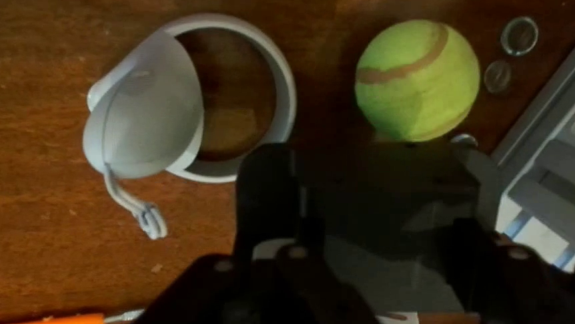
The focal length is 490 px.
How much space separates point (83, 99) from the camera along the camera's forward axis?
0.945 feet

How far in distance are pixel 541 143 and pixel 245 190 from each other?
0.20 m

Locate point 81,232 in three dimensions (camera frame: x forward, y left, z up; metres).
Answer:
(0.313, 0.133, -0.046)

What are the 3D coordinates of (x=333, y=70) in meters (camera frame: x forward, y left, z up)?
(0.292, -0.027, 0.054)

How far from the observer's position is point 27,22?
274 millimetres

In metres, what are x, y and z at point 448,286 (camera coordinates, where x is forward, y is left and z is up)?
(0.146, -0.048, -0.038)

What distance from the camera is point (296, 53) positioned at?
288mm

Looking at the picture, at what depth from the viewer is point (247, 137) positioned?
300 mm

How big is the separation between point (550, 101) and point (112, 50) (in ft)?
0.84

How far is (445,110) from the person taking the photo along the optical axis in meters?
0.22

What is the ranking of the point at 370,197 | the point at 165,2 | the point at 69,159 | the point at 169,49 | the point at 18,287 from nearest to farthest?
the point at 370,197, the point at 169,49, the point at 165,2, the point at 69,159, the point at 18,287

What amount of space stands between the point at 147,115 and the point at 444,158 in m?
0.12

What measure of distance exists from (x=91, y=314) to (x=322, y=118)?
20.2cm

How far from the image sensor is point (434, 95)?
0.21 m

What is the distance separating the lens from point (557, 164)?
25.8 cm

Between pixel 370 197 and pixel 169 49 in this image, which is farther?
pixel 169 49

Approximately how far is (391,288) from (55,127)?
232 millimetres

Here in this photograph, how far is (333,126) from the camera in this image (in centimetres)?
30.2

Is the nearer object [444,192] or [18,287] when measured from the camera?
[444,192]

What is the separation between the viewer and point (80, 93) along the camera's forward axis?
28.7cm

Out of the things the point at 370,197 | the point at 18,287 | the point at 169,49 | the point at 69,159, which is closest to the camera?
the point at 370,197

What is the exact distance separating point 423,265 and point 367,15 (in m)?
0.18

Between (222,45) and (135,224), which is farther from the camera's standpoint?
(135,224)
